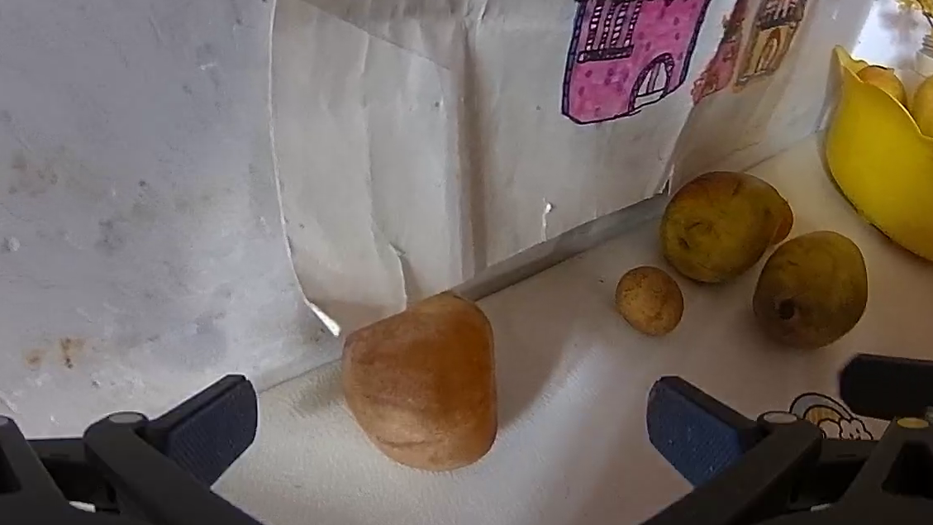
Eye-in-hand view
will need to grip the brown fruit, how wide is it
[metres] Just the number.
0.040
